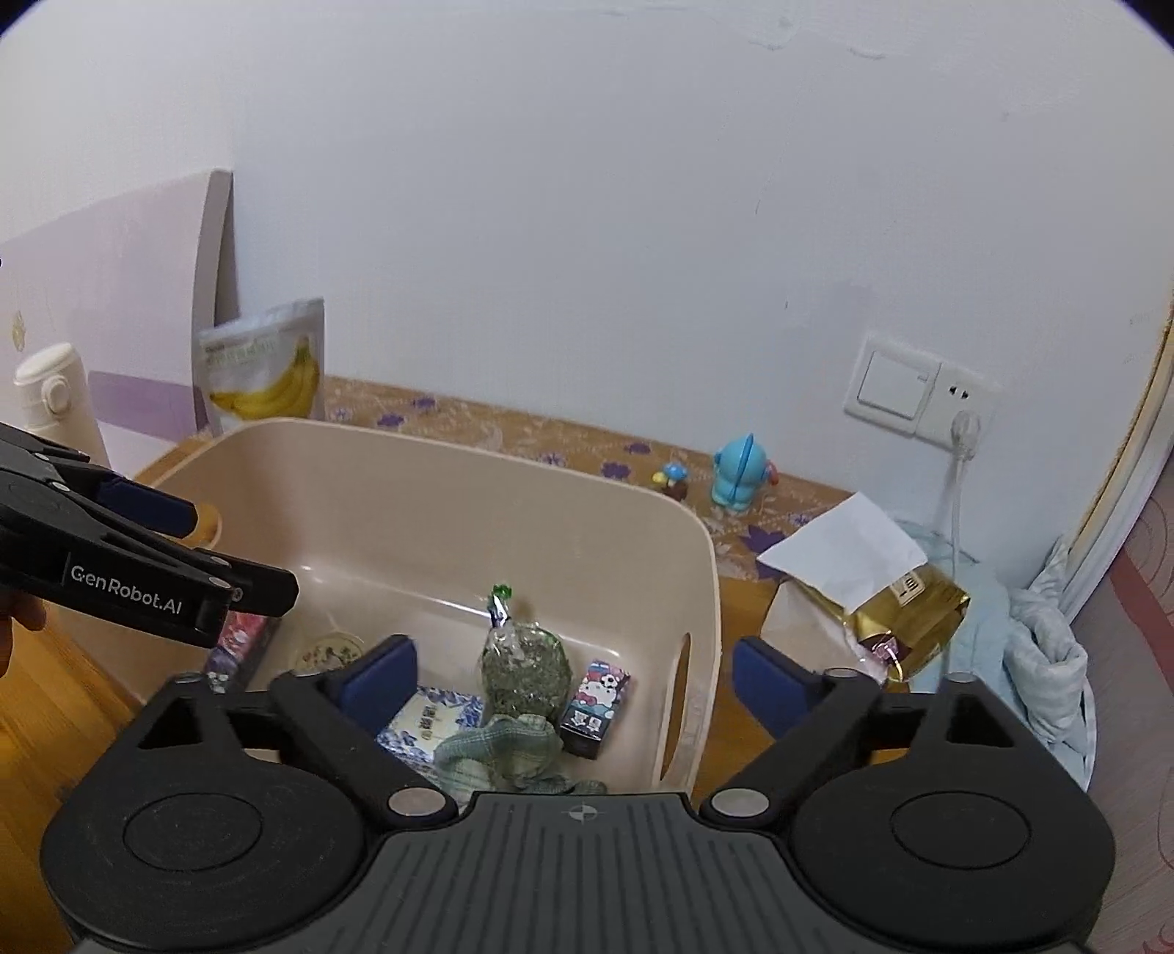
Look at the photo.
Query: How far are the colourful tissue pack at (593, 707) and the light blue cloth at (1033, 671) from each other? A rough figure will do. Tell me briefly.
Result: Estimated: 43 cm.
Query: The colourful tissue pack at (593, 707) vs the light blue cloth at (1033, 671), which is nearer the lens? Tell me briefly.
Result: The colourful tissue pack, I think.
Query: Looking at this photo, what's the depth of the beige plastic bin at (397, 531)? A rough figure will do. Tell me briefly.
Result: About 34 cm.
